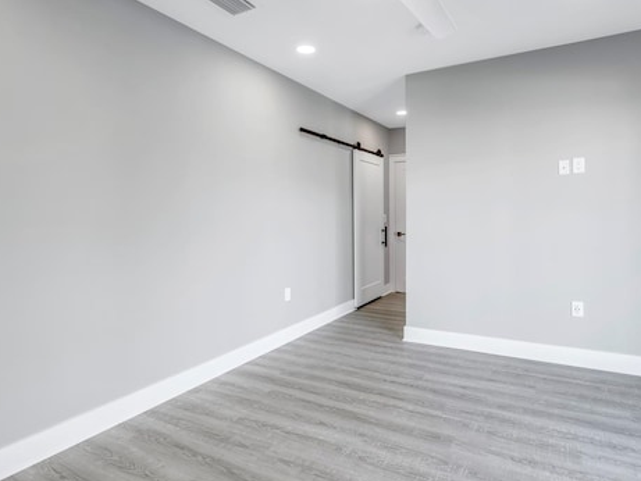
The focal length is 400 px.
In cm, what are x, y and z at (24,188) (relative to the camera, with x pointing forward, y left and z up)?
(209, 149, 27)

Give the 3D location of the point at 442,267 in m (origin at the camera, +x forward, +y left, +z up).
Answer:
(3.86, -1.19, -0.26)

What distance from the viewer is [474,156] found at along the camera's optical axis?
12.0 ft

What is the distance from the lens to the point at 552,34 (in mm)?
2996

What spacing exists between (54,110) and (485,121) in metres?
3.26

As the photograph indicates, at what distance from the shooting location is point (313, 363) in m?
3.46

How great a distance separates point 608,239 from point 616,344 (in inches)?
32.6

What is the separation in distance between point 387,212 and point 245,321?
3.38 m

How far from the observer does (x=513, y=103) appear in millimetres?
3436

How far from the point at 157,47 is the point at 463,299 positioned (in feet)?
10.6

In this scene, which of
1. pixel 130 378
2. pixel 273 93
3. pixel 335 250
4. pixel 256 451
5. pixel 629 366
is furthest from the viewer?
pixel 335 250

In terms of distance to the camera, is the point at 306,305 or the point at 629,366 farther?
the point at 306,305

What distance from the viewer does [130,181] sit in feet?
8.50

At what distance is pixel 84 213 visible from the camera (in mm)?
2347

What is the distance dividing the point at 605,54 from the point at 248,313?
361 centimetres

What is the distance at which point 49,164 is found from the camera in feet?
7.17

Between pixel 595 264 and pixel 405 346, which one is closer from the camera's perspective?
pixel 595 264

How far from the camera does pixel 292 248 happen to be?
4.15m

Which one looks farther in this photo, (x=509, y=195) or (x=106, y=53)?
(x=509, y=195)

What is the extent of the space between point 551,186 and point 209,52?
3.00 m

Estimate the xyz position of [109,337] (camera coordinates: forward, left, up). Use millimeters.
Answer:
(2497, 1267, -577)

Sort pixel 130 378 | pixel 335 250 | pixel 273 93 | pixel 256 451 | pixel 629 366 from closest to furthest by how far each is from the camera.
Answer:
1. pixel 256 451
2. pixel 130 378
3. pixel 629 366
4. pixel 273 93
5. pixel 335 250

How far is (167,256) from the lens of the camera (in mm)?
2848
